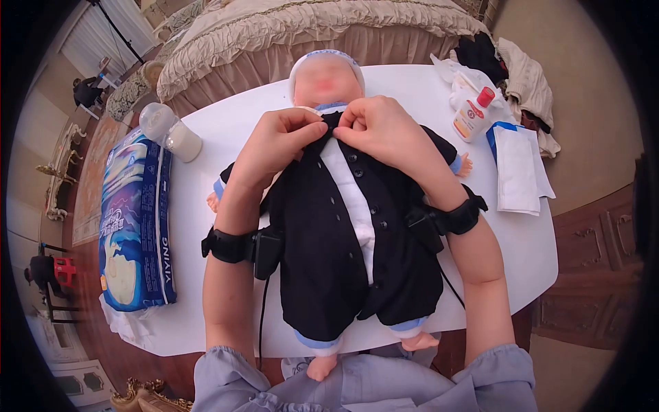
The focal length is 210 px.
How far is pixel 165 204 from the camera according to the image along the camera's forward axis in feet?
1.081

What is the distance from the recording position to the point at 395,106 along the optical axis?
0.192 meters

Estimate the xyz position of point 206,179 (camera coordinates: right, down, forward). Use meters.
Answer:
(-0.246, -0.055, 0.366)

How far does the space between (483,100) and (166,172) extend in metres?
0.620

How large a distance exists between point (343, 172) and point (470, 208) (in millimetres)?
148

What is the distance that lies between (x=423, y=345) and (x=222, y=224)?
31.6 cm

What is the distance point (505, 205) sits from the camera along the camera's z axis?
268 millimetres

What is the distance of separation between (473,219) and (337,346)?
0.785ft

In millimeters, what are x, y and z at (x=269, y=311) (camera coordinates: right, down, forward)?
(-101, 173, 308)

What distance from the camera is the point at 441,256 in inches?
11.78

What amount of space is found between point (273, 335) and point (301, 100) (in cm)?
38.1

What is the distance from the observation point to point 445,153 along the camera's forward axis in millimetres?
297

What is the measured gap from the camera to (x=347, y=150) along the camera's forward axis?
0.240 metres

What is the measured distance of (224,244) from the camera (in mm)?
209

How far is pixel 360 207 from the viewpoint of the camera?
229 millimetres

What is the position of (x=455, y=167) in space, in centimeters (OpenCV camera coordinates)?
(20.3, -6.4, 29.3)

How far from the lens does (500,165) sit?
284 mm

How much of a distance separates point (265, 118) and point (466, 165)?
12.88 inches
